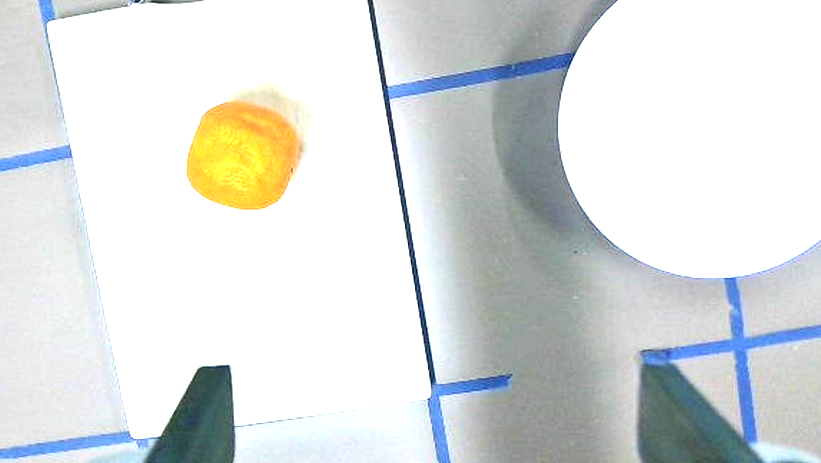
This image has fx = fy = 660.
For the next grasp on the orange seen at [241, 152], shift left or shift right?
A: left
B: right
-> A
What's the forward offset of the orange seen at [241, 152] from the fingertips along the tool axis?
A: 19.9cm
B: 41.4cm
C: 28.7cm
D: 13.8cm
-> C
